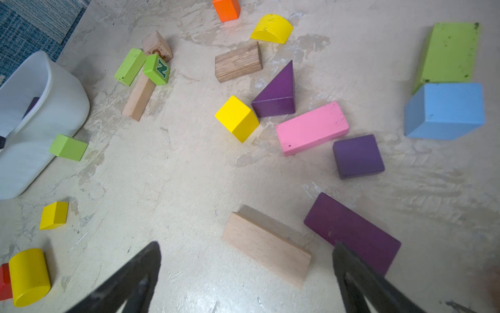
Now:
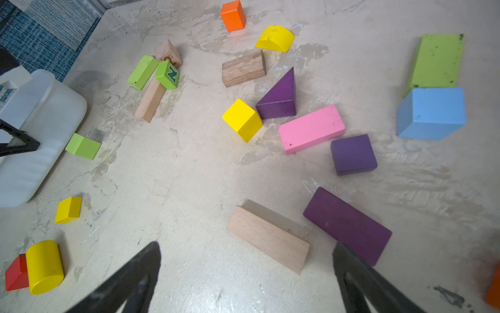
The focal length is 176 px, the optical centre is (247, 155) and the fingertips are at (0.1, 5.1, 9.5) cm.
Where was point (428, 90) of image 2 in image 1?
[441, 85]
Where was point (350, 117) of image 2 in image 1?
[353, 115]
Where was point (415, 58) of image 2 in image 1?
[425, 49]
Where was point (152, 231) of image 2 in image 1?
[142, 238]
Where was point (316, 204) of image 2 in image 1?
[317, 211]
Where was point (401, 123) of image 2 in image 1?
[411, 122]
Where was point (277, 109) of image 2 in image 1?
[275, 106]
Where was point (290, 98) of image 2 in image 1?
[289, 94]
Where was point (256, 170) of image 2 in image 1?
[252, 172]
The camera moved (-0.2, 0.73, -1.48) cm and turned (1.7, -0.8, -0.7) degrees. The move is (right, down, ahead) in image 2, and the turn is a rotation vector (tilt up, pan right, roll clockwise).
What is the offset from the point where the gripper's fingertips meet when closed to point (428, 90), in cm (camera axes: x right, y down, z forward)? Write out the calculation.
Match in image 1: (441, 85)
Lens distortion: small
Corrected for the turn = (441, 85) rotated by (-1.7, 0.8, 0.7) degrees = (445, 92)
Parallax in x = 445 - 428 = 17 px
Pixels from centre = 445 - 247 = 198 px
Depth = (focal length × move right - pixels from centre × move ahead) / parallax = (176 × (-0.2) - 198 × (-1.48)) / 17 = (-35.2 - (-293.04)) / 17 = 257.84 / 17 = 15.2 cm
Right of the camera ≈ 15.7 cm
Down from the camera ≈ -5.3 cm
Offset = (right, down, depth) - fingertips = (15.7, -5.3, 15.2) - (0.1, 5.1, 9.5) = (15.6, -10.4, 5.7) cm
Between the fingers? no
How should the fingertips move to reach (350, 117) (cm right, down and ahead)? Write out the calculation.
Match in image 1: (353, 115)
Lens distortion: small
Corrected for the turn = (353, 115) rotated by (-1.7, 0.8, 0.7) degrees = (356, 121)
Parallax in x = 356 - 350 = 6 px, too small to triangulate
Estimated depth ≈ 18.7 cm
Right of the camera ≈ 11.0 cm
Down from the camera ≈ -3.7 cm
Offset = (right, down, depth) - fingertips = (11.0, -3.7, 18.7) - (0.1, 5.1, 9.5) = (10.9, -8.8, 9.2) cm
Between the fingers? no
